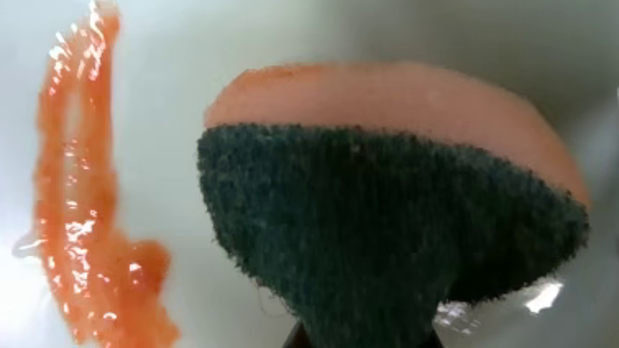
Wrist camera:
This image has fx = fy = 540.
**Question:** Say how far the tool tip is from the sponge at (x=386, y=220). Give it in cm. Roughly is fine. Leave out the unit.
**Answer:** 4

